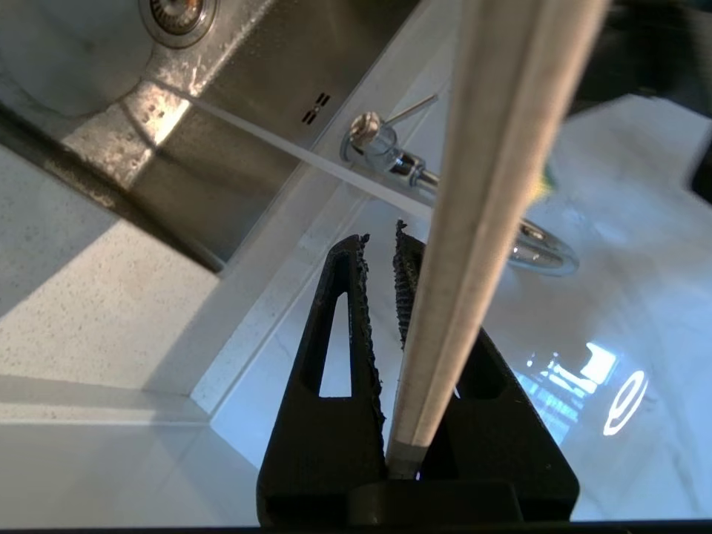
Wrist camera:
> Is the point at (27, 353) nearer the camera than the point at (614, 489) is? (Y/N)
Y
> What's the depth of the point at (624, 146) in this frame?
24.2 inches
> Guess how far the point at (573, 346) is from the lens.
22.2 inches
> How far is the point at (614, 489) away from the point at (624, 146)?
16.1 inches
